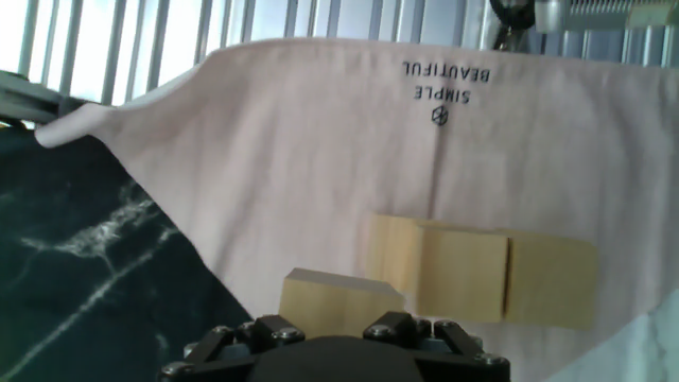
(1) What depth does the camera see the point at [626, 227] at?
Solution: 45.5cm.
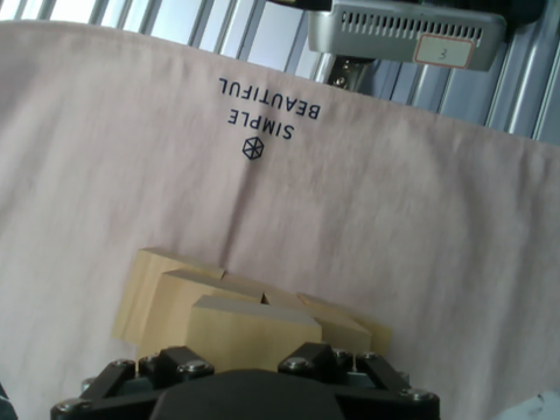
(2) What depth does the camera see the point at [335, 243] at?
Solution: 41.5cm.
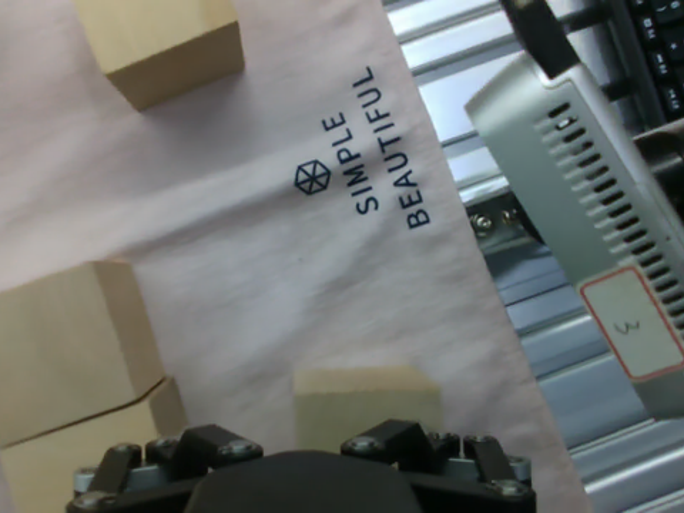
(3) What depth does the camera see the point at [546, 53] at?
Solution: 13.4cm.
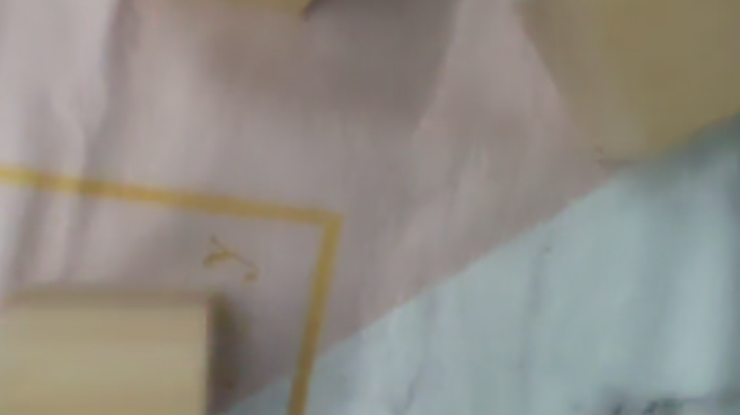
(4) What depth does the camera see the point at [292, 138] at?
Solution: 41.3cm.
